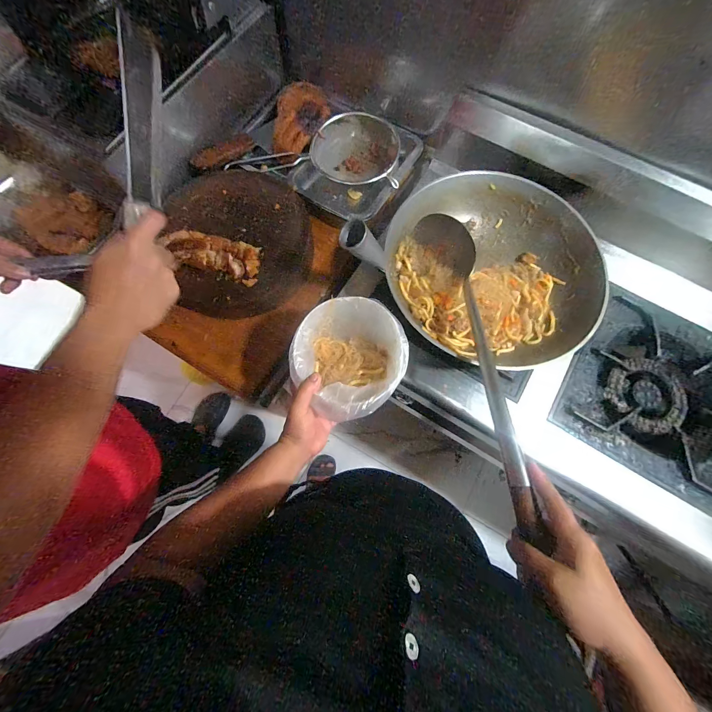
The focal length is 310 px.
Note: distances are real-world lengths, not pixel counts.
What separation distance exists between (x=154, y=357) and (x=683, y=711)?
1.425m

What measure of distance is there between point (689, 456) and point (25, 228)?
1202 mm

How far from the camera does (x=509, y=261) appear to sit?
1.852 ft

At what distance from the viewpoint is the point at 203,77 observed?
55.5cm

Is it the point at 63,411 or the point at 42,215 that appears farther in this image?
the point at 42,215

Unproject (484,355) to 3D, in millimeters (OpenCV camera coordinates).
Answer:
(161, 0, 387)

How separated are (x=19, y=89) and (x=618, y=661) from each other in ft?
3.452

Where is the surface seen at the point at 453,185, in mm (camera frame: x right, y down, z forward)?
(169, -294, 532)

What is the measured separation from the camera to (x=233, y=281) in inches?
20.54

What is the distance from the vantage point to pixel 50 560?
339 millimetres

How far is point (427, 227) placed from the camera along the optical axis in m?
0.495

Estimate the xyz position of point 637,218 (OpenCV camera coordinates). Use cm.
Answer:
(67.8, -33.1, 74.4)

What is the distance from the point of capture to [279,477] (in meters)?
0.379

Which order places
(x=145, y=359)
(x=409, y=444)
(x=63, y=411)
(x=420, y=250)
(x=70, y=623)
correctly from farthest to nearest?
(x=409, y=444) > (x=145, y=359) > (x=420, y=250) > (x=63, y=411) > (x=70, y=623)

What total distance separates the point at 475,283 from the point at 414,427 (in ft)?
3.146

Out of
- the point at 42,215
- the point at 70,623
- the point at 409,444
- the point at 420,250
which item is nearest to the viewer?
the point at 70,623

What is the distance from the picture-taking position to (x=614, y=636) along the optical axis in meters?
0.240

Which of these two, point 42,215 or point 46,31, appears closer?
point 46,31

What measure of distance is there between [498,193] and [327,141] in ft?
1.182

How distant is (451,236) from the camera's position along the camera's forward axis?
19.14 inches

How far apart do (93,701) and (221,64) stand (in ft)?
2.859

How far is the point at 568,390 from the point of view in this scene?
0.506 metres

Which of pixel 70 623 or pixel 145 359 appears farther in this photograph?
pixel 145 359
